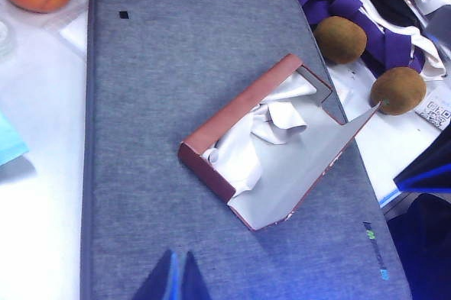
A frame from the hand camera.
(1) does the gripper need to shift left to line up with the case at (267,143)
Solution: nope
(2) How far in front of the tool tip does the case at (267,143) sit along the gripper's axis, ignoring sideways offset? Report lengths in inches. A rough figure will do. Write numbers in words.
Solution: nine inches
